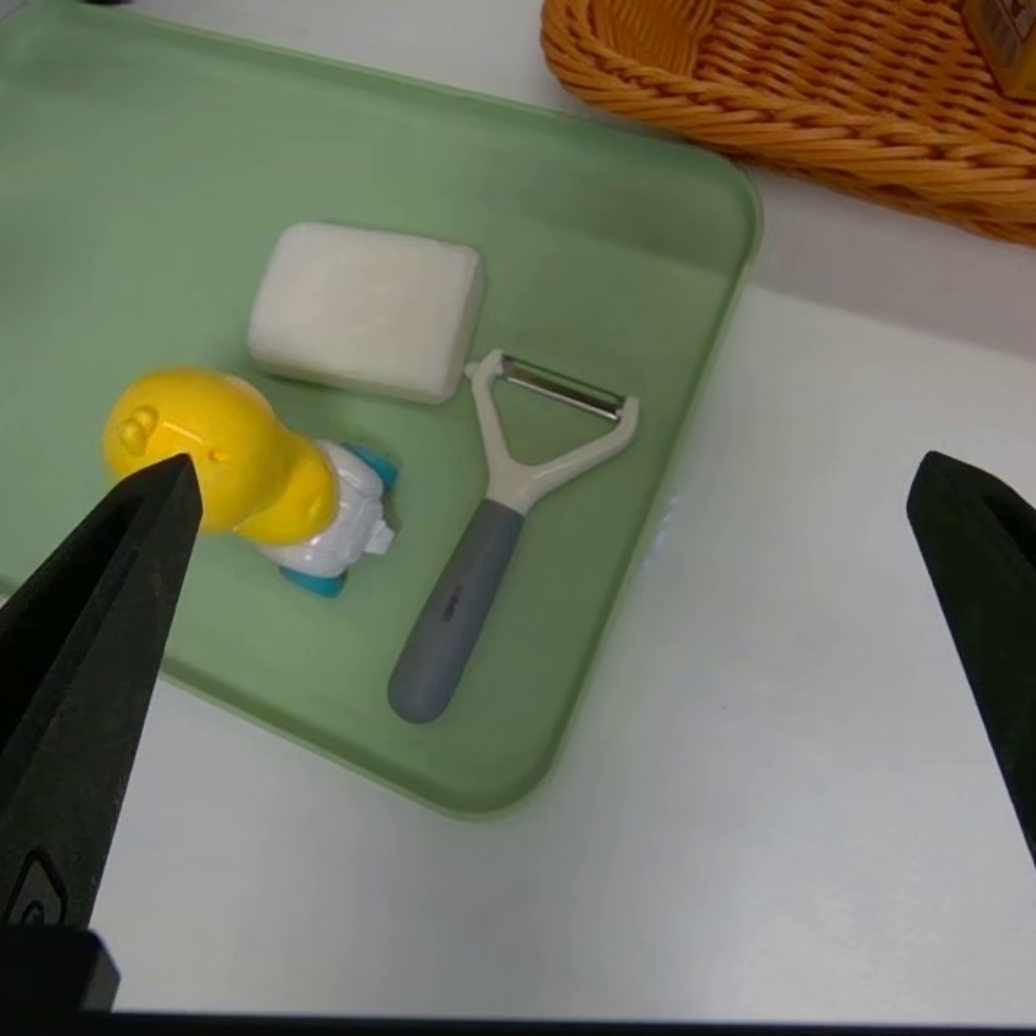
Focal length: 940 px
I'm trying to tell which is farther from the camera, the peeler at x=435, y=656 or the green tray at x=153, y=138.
green tray

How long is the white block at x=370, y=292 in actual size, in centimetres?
8.8

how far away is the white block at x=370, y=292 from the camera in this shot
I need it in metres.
0.359

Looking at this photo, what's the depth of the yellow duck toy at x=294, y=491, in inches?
12.5

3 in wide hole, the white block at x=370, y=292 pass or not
Yes

